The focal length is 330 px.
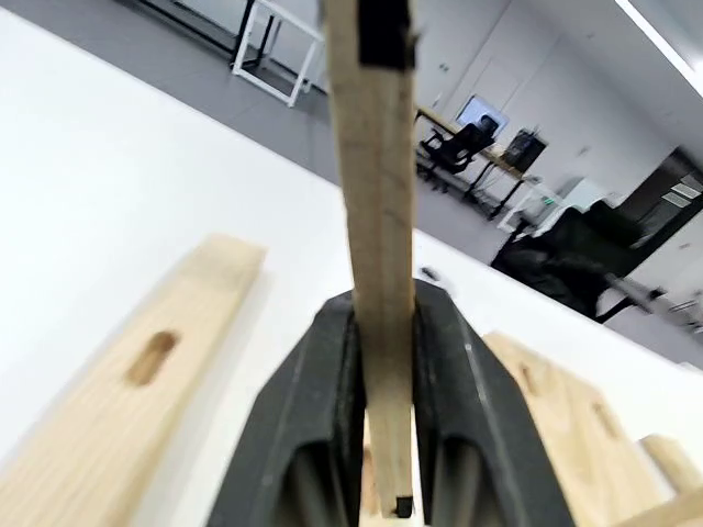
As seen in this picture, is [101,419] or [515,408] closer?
[515,408]

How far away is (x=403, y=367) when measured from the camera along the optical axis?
2.96 inches

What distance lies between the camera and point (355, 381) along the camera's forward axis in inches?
2.66

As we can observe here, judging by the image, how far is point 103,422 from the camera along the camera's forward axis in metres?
0.14

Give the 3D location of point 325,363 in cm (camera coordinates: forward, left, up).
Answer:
(6.3, 0.7, -1.6)

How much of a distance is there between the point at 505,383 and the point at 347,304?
37 millimetres

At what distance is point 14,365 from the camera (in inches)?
6.01

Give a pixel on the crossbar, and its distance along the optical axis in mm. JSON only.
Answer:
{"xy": [372, 219], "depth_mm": 59}

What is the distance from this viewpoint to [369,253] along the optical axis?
2.44 inches

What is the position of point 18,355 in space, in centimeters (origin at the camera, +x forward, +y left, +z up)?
(15.6, 16.4, -3.5)

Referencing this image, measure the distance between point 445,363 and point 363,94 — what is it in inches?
1.88

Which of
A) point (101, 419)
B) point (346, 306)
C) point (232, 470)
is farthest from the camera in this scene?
point (101, 419)

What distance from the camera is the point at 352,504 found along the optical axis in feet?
0.21

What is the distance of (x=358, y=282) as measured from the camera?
65 millimetres

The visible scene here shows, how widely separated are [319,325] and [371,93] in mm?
45

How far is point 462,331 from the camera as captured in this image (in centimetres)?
6.7

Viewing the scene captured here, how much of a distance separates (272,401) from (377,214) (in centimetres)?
3.8

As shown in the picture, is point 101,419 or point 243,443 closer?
point 243,443
